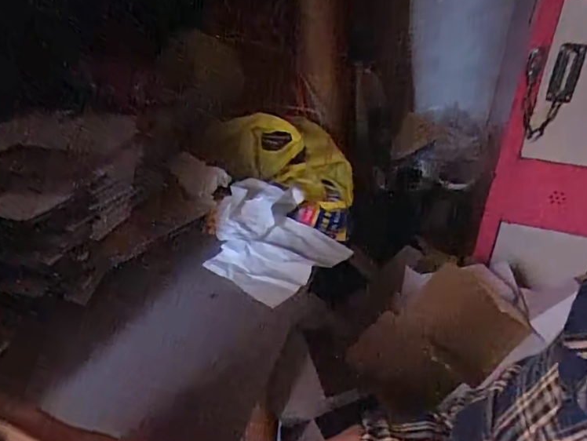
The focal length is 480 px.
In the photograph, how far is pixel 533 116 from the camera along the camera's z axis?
82.4 centimetres

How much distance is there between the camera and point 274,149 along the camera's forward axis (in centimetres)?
84.2

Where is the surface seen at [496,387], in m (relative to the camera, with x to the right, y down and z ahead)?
(0.122, 0.100, 0.290)

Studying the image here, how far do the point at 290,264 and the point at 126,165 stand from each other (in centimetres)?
26.4

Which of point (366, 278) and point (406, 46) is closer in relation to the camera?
point (406, 46)

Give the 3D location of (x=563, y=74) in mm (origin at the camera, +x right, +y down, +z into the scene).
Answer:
(439, -237, 791)

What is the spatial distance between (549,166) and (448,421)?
679 mm

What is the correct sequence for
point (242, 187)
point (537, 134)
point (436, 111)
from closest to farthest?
point (242, 187) < point (537, 134) < point (436, 111)

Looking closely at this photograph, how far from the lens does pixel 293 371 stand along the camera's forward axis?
2.560 ft

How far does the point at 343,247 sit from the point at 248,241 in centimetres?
13.3

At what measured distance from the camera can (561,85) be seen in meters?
0.804

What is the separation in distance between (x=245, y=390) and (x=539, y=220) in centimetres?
61.5

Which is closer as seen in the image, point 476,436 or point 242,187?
point 476,436

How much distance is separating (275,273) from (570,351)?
434 millimetres

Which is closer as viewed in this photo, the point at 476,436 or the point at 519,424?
the point at 519,424

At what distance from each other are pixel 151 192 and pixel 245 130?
21.4 cm

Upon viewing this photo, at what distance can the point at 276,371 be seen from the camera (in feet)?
2.532

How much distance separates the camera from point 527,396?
9.77 inches

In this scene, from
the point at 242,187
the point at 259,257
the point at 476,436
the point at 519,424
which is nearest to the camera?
the point at 519,424

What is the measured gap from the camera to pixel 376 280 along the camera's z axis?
0.751 metres

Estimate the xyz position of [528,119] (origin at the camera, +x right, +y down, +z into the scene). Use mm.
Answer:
(399, -171, 825)

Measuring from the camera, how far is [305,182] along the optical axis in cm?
84.6

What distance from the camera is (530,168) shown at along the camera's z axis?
861 mm
